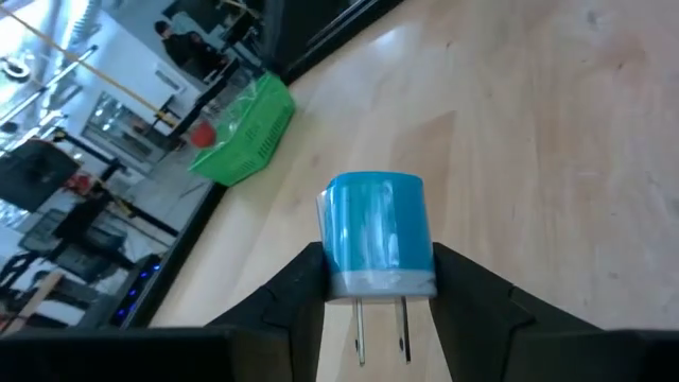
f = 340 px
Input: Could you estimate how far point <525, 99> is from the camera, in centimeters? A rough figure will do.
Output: Maybe 18cm.
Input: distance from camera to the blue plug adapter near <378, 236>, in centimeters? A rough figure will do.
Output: It's 9cm away.
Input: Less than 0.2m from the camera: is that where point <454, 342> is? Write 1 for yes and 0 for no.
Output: 1
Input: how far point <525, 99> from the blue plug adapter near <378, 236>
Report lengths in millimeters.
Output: My estimate is 146mm.
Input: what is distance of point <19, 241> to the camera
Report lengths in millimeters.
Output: Point <19, 241> sits about 2232mm away.
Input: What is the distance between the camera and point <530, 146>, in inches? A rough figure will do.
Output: About 6in from the camera.
